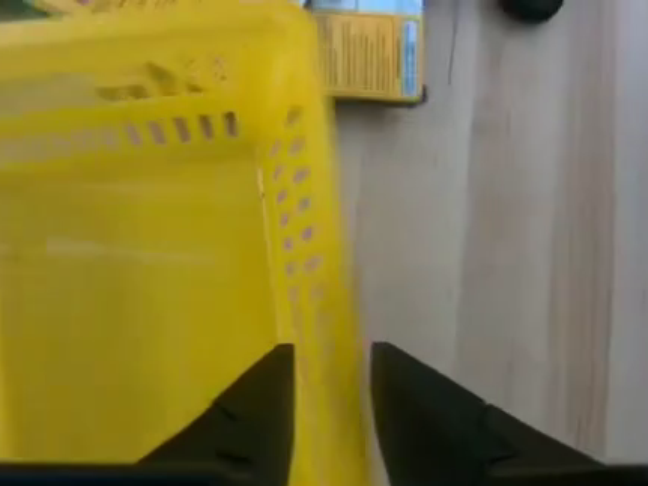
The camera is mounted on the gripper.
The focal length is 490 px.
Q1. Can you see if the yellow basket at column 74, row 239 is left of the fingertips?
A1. Yes.

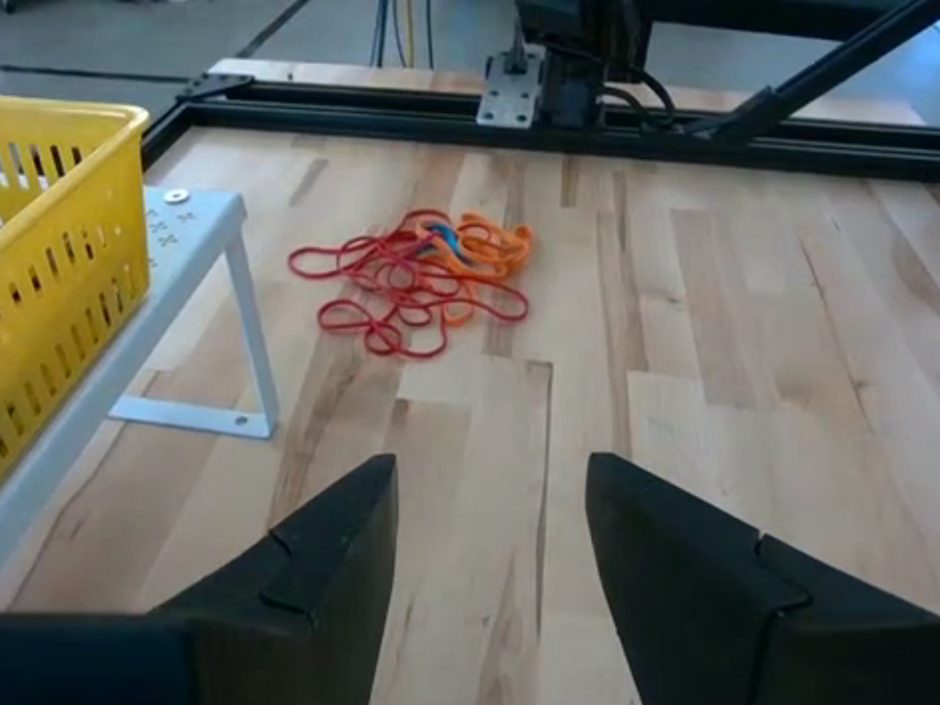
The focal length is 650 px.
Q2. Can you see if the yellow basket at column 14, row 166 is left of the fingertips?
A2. Yes.

